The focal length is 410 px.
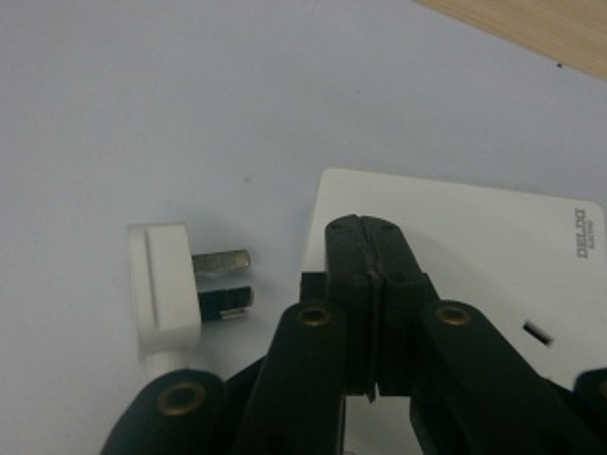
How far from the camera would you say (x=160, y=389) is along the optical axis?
0.192ft

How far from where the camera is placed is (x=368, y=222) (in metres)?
0.10

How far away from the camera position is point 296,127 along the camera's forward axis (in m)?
0.16

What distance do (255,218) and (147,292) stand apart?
51 millimetres

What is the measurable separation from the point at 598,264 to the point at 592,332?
19 mm

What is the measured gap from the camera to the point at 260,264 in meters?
0.14

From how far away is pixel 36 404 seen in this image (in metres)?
0.13

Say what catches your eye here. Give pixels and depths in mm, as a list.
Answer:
- white power strip (492, 256): 112 mm
- white plug (164, 289): 109 mm

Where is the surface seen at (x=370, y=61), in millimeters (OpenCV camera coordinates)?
(28, -69, 169)

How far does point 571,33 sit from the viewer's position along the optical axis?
19.0cm

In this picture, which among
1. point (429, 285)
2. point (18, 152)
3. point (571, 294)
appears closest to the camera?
point (429, 285)

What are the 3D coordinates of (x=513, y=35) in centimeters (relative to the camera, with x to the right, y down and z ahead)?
(10.1, -9.2, 19.2)

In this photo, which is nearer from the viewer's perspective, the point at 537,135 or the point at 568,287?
the point at 568,287

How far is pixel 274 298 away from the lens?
13.8 centimetres

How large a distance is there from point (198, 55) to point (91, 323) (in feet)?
0.38

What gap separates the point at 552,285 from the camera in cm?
10.8

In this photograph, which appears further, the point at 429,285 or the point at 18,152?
the point at 18,152
